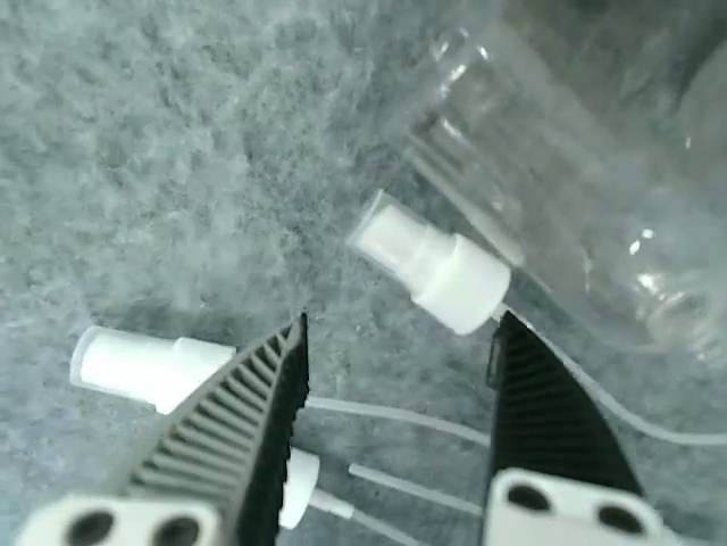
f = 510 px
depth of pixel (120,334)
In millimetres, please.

152

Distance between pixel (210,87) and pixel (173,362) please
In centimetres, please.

7.6

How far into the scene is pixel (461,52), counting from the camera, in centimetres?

12.6

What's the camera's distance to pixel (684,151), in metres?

0.132

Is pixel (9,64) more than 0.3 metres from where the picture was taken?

No

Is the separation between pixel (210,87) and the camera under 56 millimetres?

No

